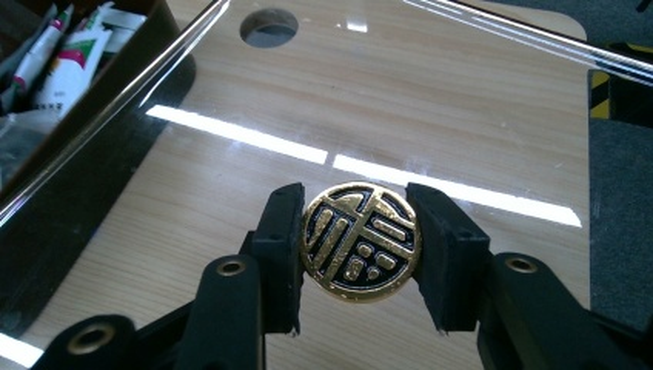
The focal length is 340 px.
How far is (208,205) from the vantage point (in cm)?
21.2

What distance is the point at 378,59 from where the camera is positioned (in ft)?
0.865

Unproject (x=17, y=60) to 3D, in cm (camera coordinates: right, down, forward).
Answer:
(-19.0, -7.7, 20.6)

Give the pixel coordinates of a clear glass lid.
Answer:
(231, 154)

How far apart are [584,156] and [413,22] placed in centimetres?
16.5

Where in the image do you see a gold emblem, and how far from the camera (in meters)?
(361,239), 0.083 meters

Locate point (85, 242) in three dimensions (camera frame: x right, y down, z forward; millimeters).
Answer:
(-145, 35, 201)

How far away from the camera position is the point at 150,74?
0.702 ft

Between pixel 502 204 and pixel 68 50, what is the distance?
29.3cm

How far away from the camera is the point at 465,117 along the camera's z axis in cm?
23.6

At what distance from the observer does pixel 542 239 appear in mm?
195

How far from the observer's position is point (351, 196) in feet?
0.285

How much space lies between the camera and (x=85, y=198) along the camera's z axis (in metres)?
0.192

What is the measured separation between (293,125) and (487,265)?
0.187 metres

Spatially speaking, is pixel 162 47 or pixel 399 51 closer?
pixel 162 47

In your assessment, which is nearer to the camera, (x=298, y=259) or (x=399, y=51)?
(x=298, y=259)

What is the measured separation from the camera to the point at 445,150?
0.737 feet

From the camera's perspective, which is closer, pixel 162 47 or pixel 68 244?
pixel 68 244
